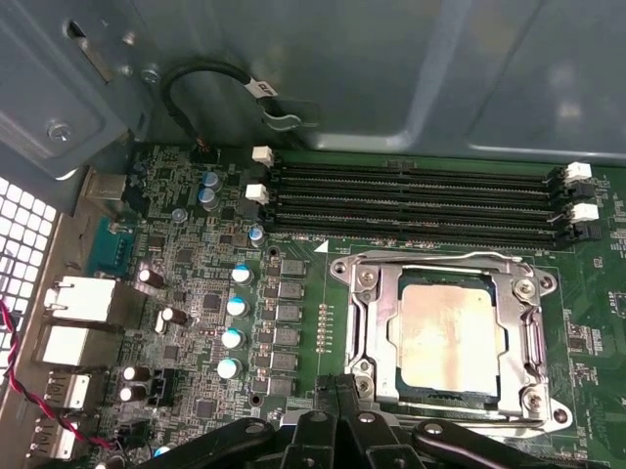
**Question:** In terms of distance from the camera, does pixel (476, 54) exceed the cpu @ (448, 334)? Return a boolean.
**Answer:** False

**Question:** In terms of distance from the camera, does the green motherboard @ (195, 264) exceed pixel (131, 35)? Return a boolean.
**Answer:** True

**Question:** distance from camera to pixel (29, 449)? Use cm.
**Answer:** 14.8 cm.

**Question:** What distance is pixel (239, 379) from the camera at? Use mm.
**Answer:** 168 mm.

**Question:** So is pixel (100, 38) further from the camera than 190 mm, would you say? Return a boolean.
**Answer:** False

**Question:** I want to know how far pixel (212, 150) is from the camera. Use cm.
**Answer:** 20.6 cm.

